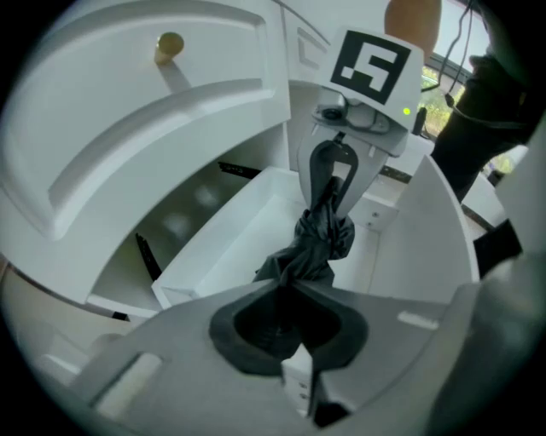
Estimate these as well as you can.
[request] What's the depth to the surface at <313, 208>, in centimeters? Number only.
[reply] 16.4
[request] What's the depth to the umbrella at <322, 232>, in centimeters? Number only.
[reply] 15.0
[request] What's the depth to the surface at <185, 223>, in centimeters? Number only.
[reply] 61.5
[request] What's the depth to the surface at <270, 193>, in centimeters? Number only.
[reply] 34.3
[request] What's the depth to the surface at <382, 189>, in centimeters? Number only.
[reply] 88.1
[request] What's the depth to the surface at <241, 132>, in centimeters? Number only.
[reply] 15.9
